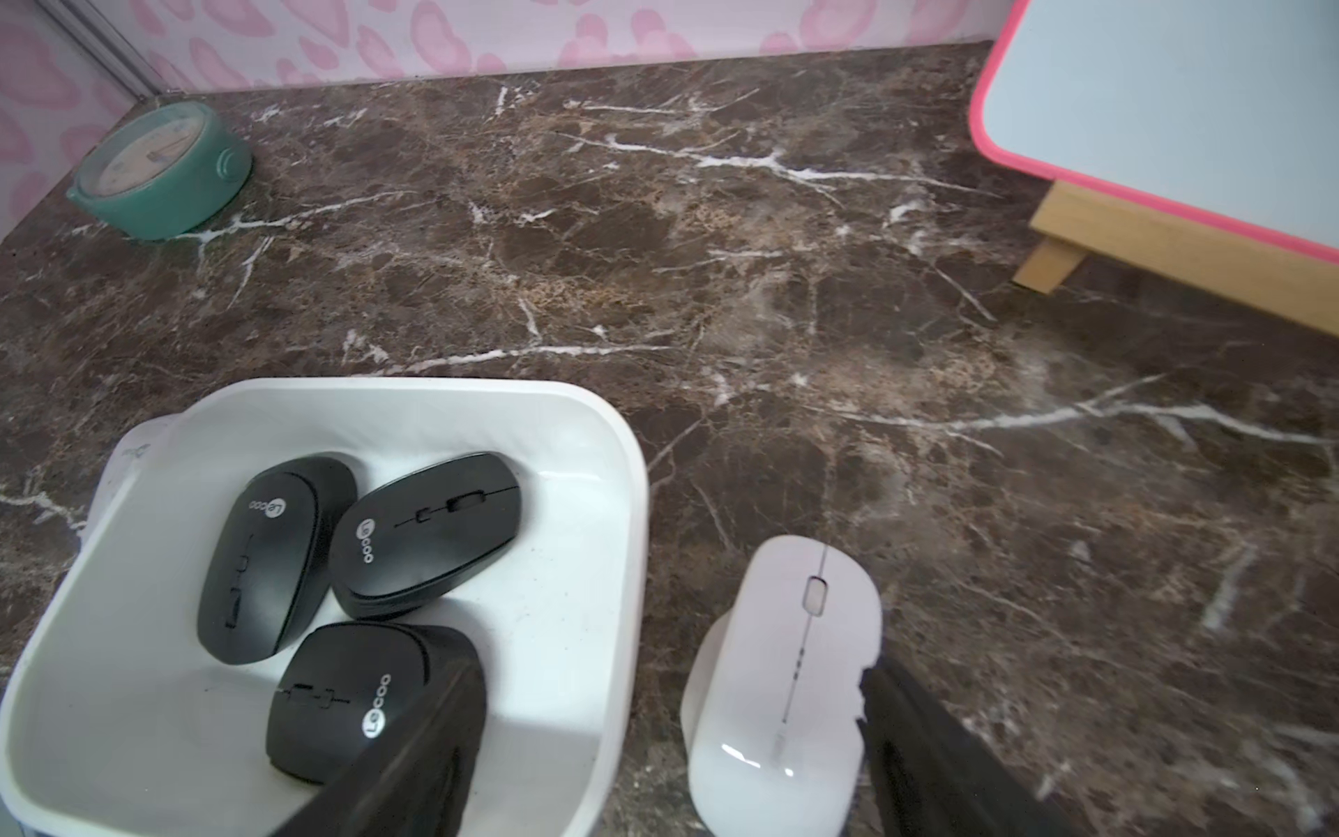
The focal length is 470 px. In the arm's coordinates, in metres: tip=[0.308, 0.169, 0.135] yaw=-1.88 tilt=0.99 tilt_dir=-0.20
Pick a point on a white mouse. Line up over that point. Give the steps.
White mouse: at (774, 704)
Where the gripper would land: (707, 698)
Gap right in the image ≈ 0.025 m
Gap up in the image ≈ -0.002 m
Image right, in the arm's axes = (cos(yaw), sin(yaw)) = (cos(-1.88), sin(-1.88)) = (-0.304, -0.953)
Image up, in the arm's axes = (-sin(yaw), cos(yaw)) = (0.953, -0.304)
Move = gap right × image right + gap up × image up = 0.025 × (-0.304, -0.953) + (-0.002) × (0.953, -0.304) = (-0.010, -0.023) m
New position = tip + move = (0.308, 0.169) + (-0.010, -0.023) = (0.298, 0.146) m
Length of the move = √((-0.010)² + (-0.023)²) = 0.025 m
Lined up to begin with (within 0.02 m)? 0.025 ≥ 0.02, so no
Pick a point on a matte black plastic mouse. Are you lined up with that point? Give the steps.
Matte black plastic mouse: at (360, 672)
Where the gripper would land: (707, 698)
Gap right in the image ≈ -0.145 m
Gap up in the image ≈ 0.007 m
Image right, in the arm's axes = (cos(yaw), sin(yaw)) = (cos(-1.88), sin(-1.88)) = (-0.304, -0.953)
Image up, in the arm's axes = (-sin(yaw), cos(yaw)) = (0.953, -0.304)
Move = gap right × image right + gap up × image up = -0.145 × (-0.304, -0.953) + 0.007 × (0.953, -0.304) = (0.051, 0.136) m
New position = tip + move = (0.308, 0.169) + (0.051, 0.136) = (0.359, 0.305) m
Length of the move = √(0.051² + 0.136²) = 0.145 m
Lined up (within 0.02 m)? 0.145 ≥ 0.02, so no
